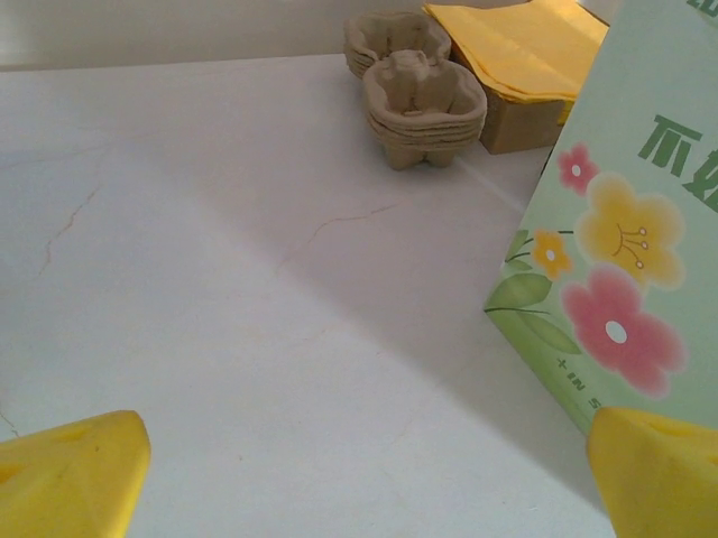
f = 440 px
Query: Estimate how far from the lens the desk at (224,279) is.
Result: 34.0 cm from the camera.
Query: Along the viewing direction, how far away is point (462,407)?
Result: About 28.6 cm.
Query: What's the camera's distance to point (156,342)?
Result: Close to 30.5 cm.
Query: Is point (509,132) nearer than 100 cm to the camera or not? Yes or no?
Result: Yes
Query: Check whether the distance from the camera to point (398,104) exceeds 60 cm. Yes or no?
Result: No
